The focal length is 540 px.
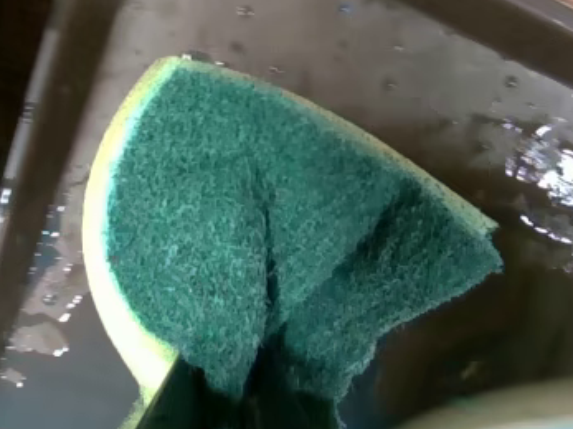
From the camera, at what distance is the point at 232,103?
90 millimetres

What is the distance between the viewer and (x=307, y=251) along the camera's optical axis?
0.09 m

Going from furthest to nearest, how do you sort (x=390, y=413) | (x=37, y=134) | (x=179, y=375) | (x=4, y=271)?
1. (x=390, y=413)
2. (x=4, y=271)
3. (x=37, y=134)
4. (x=179, y=375)

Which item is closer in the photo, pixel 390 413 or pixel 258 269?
pixel 258 269

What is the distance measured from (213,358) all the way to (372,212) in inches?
1.41

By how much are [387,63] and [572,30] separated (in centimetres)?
4.6

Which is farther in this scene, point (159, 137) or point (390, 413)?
point (390, 413)

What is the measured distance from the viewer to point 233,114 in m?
0.09

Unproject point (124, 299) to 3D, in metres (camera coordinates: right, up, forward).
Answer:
(-0.026, -0.013, 0.083)

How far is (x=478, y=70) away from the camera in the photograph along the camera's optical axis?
0.500 feet

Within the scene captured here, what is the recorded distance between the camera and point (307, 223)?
0.297ft

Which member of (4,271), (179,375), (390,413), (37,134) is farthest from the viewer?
(390,413)

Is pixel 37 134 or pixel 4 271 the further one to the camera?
pixel 4 271

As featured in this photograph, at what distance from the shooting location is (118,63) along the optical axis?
0.447 ft

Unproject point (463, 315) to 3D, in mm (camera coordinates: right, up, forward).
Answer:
(60, -35, 194)

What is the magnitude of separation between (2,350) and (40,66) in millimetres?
102

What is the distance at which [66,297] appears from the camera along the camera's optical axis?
0.546ft

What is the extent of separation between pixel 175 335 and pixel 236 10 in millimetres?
89

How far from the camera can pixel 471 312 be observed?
0.19 m

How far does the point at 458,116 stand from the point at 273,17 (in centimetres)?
6.1

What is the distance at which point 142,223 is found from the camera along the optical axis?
86mm

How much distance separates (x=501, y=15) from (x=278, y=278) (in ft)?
0.32

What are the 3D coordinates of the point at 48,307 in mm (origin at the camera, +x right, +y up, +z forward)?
(-77, -30, 167)
